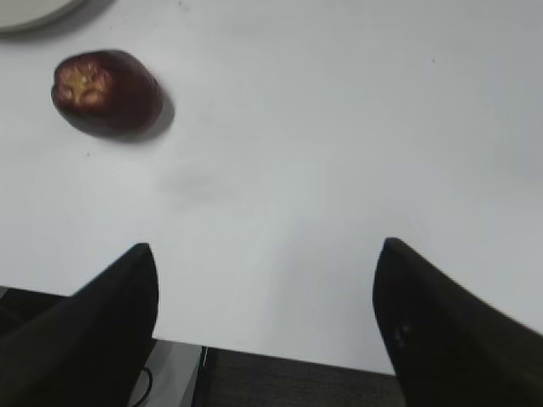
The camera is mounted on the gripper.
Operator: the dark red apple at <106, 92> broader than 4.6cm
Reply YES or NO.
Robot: YES
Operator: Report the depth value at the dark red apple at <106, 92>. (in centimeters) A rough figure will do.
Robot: 28cm
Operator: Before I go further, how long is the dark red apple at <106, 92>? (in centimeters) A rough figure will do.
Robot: 8cm
